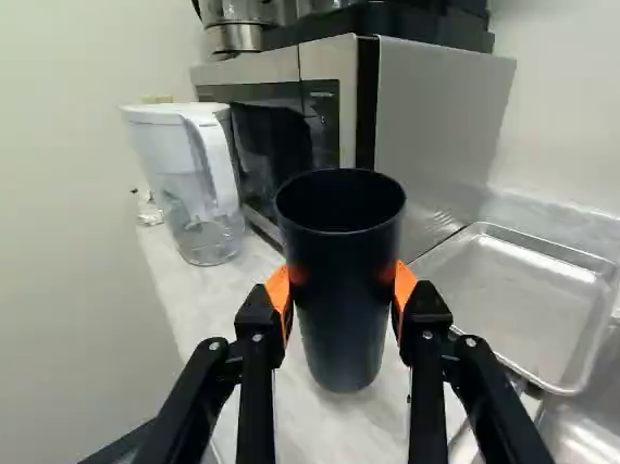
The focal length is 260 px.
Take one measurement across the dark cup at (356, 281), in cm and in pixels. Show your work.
True span ≈ 6.0 cm
Edges: (290, 272), (393, 286)
Span in pixels = sqrt((393 - 290)^2 + (286 - 272)^2) = 104 px
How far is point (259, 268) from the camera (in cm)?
45.6
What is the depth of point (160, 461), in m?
0.078
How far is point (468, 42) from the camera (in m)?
0.355
